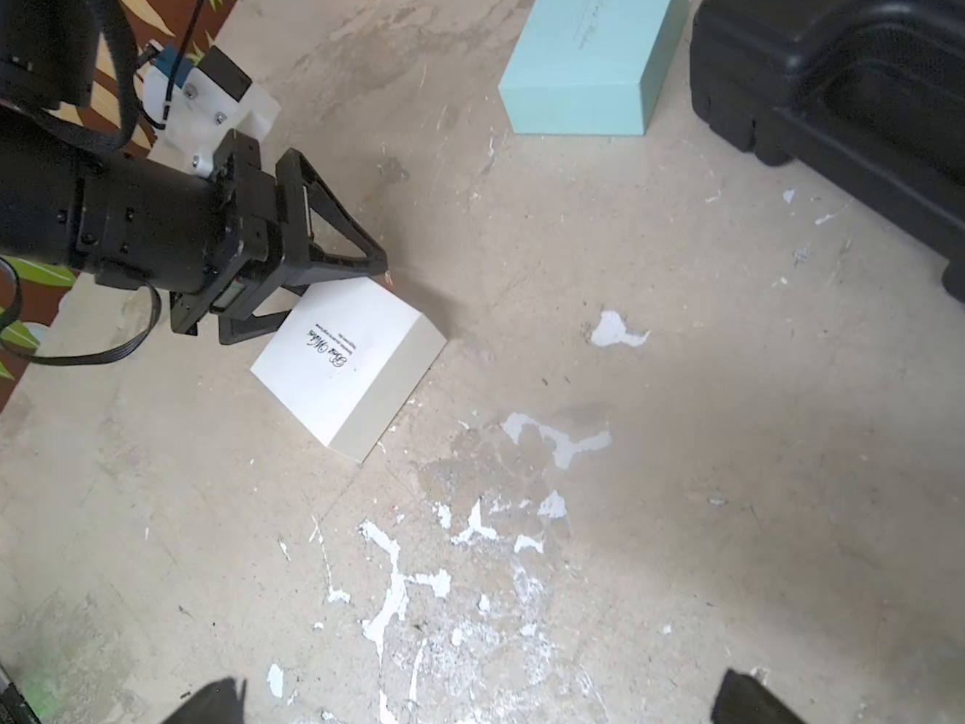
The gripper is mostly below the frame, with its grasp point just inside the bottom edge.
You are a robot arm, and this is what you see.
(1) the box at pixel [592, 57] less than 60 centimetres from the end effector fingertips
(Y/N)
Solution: Y
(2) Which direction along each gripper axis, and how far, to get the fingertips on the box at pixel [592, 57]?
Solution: right 6.8 centimetres, up 14.1 centimetres, forward 29.4 centimetres
